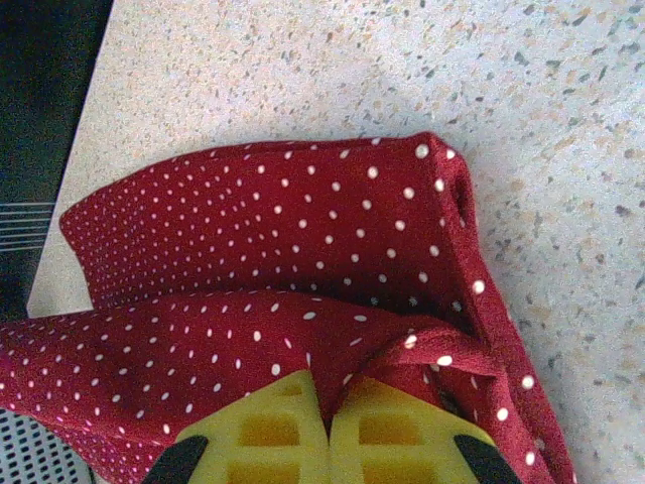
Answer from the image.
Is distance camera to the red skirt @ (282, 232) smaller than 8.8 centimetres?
No.
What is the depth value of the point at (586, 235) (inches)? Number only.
4.1
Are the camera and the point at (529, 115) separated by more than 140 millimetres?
No.
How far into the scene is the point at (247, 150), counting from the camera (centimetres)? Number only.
17.6
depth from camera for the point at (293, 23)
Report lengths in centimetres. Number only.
16.2
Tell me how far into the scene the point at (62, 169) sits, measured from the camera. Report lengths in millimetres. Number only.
413
